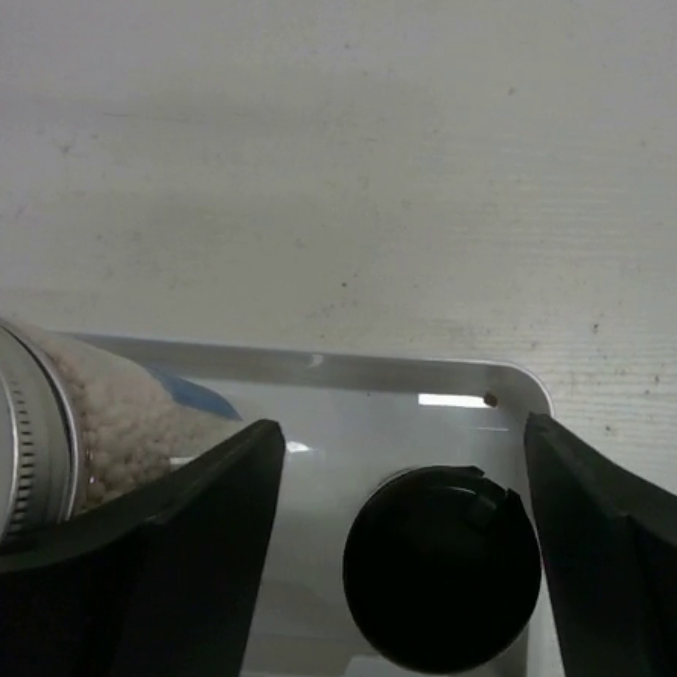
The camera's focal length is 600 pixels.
I'm about to grab the black-capped bottle. How wide is it? Answer in a sentence.
That'd be about 4.2 cm.

How far back from the lens is the black-capped bottle? Tell me briefly.
12.5 cm.

